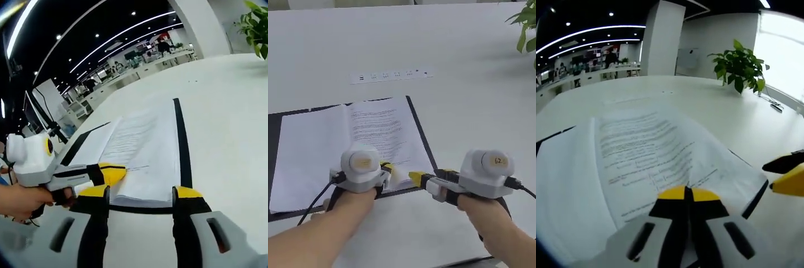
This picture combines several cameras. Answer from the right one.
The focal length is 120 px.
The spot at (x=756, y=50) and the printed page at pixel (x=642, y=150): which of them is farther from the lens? spot at (x=756, y=50)
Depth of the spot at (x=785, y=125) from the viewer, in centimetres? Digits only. 33.1
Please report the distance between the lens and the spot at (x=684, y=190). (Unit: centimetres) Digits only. 9.3
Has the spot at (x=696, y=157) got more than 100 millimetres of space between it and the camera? Yes
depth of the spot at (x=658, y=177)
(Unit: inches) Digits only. 5.1
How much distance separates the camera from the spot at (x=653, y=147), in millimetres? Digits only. 170
